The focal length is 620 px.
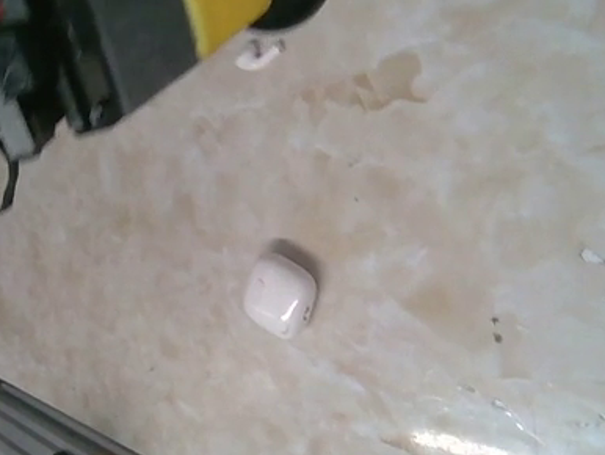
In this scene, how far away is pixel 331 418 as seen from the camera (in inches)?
14.32

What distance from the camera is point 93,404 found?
0.536m

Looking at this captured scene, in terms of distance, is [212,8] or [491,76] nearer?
[212,8]

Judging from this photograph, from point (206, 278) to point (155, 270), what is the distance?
5.8 cm

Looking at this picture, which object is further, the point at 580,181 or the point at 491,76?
the point at 491,76

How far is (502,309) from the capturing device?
29.7 cm

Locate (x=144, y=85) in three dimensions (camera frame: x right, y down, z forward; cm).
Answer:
(-5.5, -5.0, 21.3)

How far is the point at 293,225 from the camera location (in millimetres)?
375

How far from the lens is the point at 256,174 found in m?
0.393

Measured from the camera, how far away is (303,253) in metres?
0.372

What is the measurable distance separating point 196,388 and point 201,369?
1.6 cm

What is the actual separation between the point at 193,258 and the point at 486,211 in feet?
0.702

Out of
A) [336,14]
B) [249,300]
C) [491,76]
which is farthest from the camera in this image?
[249,300]

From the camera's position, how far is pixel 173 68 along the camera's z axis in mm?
213

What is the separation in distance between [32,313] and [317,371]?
0.368m

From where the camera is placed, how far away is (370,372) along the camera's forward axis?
0.345 meters

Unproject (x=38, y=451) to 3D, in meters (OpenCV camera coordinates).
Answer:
(-0.276, 0.234, 0.607)

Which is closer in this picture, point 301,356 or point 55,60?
point 55,60

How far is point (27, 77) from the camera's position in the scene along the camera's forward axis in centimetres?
19.3

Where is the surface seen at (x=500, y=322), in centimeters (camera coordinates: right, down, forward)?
(9.2, 4.5, 29.8)

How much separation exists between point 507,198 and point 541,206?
0.61 inches

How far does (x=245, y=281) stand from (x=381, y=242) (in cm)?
10.8

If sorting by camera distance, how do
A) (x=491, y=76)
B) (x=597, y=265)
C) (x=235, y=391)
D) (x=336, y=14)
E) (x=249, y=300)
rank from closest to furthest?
(x=597, y=265), (x=491, y=76), (x=336, y=14), (x=249, y=300), (x=235, y=391)
